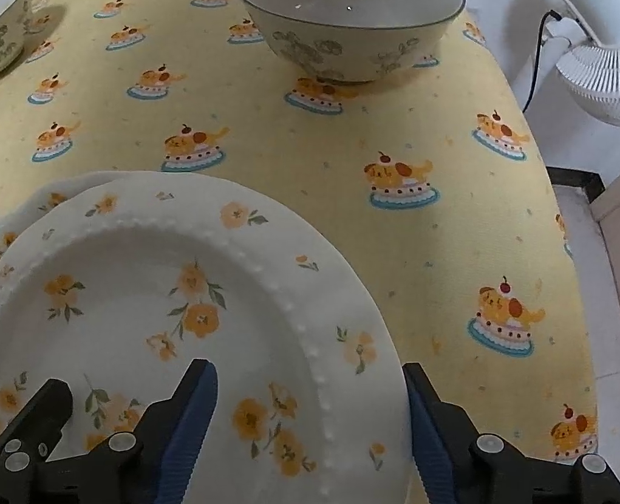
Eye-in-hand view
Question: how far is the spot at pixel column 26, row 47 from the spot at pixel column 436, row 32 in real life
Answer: around 40.2cm

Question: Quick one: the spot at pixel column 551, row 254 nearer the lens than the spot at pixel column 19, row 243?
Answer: no

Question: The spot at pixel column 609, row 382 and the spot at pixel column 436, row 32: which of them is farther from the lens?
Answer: the spot at pixel column 609, row 382

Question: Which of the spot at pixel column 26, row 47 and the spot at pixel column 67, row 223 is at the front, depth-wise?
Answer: the spot at pixel column 67, row 223

